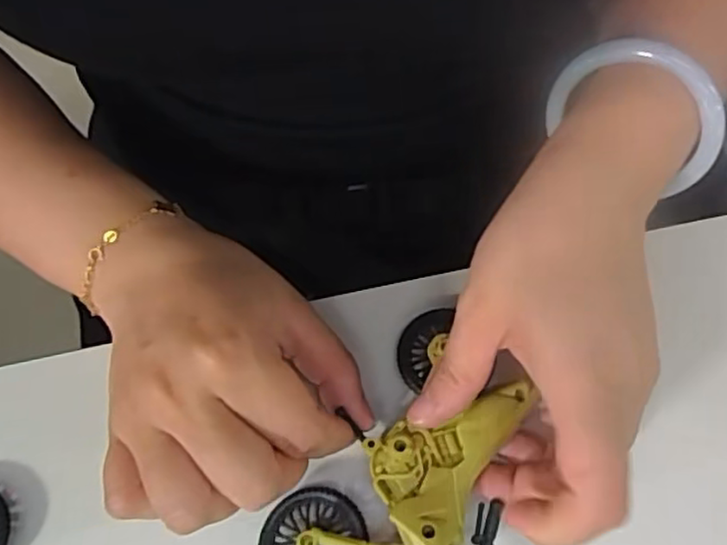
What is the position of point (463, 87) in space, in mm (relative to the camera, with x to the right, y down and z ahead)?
(44, -79, 272)

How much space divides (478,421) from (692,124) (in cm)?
13.6

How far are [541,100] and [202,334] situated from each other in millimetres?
165

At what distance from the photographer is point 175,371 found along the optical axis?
205 mm

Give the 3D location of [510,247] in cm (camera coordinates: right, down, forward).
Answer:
(4.9, -0.8, 21.0)

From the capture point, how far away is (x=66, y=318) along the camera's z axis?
4.048ft

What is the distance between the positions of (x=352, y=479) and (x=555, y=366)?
99 mm

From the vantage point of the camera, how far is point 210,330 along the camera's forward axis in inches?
8.16

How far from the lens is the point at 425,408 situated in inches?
9.19

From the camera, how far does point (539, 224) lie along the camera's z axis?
20.7cm

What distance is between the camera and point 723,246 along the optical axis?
0.885 ft

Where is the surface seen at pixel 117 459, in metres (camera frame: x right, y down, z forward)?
(-0.078, 0.060, 0.219)

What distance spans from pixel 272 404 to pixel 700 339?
17.4 centimetres

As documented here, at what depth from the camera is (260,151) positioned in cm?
30.5

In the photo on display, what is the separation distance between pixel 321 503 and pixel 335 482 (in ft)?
0.045

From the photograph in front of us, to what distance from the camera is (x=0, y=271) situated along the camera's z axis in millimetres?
1239

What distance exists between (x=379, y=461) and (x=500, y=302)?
0.075 meters

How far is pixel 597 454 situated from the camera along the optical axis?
0.184 m
